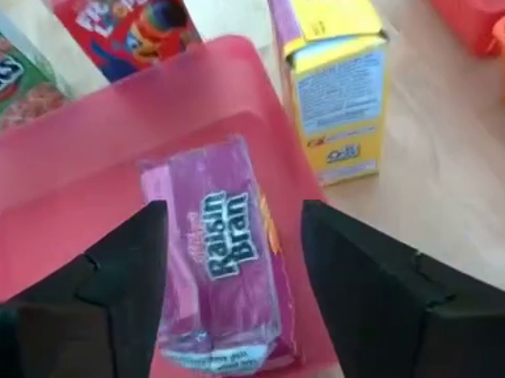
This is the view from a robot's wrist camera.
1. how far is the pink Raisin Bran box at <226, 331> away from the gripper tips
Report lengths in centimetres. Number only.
4.2
